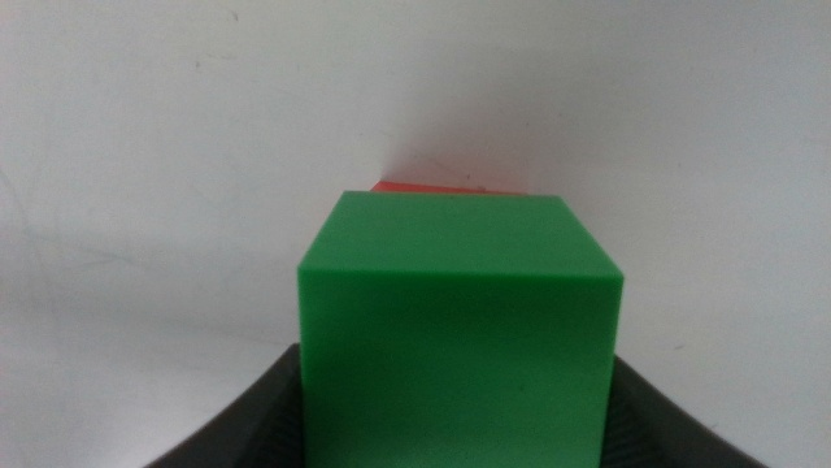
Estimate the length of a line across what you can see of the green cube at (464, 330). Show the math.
True size ≈ 5.4 cm
Opposite edges: (301, 330), (614, 330)
Size in the image = 614 - 301 = 313 px
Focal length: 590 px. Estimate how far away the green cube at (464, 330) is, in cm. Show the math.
Depth = focal length · true size / size in the image = 590 · 5.4 / 313 = 10.2 cm
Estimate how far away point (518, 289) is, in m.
0.100
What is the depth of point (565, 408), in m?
0.104
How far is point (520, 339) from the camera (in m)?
0.102
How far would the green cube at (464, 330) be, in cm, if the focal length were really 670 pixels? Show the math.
Depth = focal length · true size / size in the image = 670 · 5.4 / 313 = 11.6 cm
